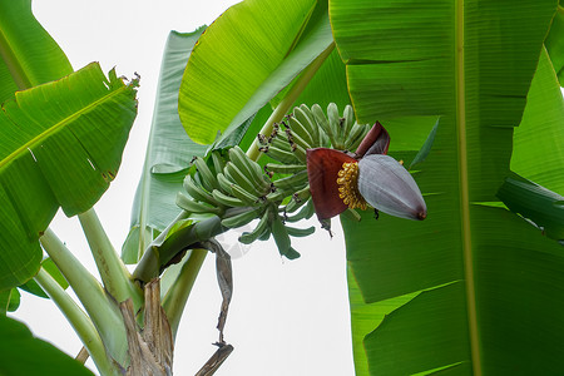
<question>Nearer to camera: the green banana near (248, 167), or the green banana leaf near (162, 153)?
(1) the green banana (2) the green banana leaf</question>
<answer>(1)</answer>
<question>Which is farther away in this picture, the purple banana blossom or the unripe banana near (335, 125)?
(1) the unripe banana (2) the purple banana blossom</question>
<answer>(1)</answer>
<question>Can you tell me whether point (291, 141) or point (204, 119) is closer to the camera?
(1) point (291, 141) (2) point (204, 119)</question>
<answer>(1)</answer>
<question>Taking depth into account, what's the distance between the purple banana blossom near (362, 179) and the unripe banana near (335, 125)?
(1) 0.20 m (2) 0.34 m (3) 0.58 m</question>
<answer>(2)</answer>
<question>Tell me how far into the scene the banana bunch near (257, 183) sits, measured from the camera.
(1) 4.53 m (2) 2.23 m</question>
<answer>(2)</answer>
<question>How far back from the lens is the leaf stem near (89, 296)?
(1) 2.39 m (2) 5.11 m</question>
<answer>(1)</answer>
